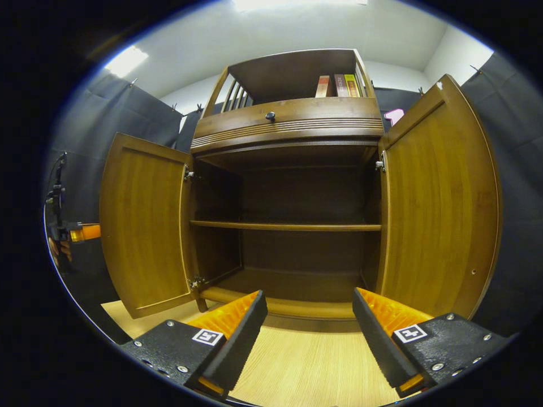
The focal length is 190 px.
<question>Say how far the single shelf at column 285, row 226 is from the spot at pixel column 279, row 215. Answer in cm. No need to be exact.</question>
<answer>37</answer>
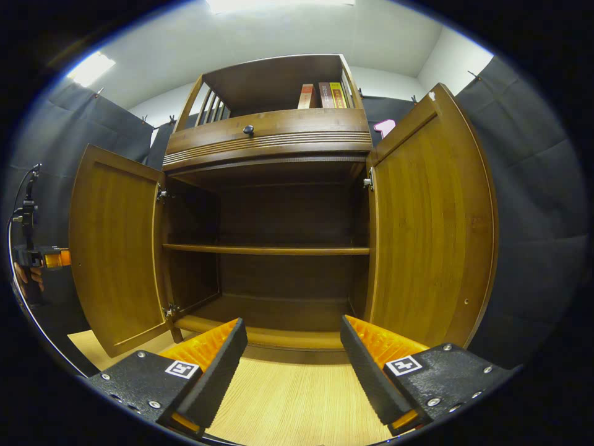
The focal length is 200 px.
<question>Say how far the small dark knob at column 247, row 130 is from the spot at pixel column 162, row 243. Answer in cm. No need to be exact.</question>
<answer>43</answer>
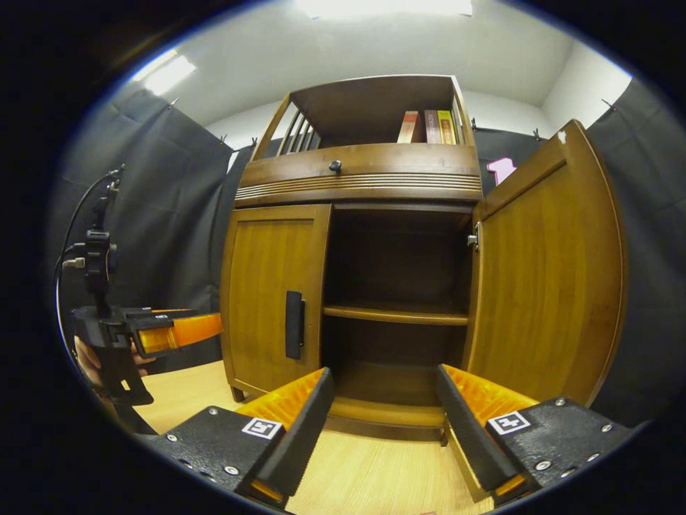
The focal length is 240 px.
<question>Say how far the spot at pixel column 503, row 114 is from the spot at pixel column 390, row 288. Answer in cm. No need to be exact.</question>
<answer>133</answer>
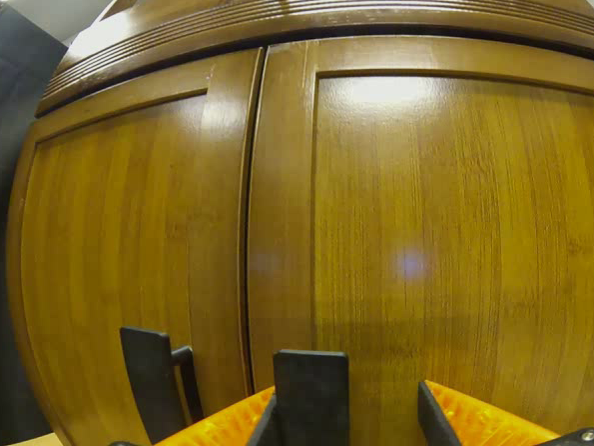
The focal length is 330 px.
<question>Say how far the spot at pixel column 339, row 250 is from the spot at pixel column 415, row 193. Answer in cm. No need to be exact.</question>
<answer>5</answer>
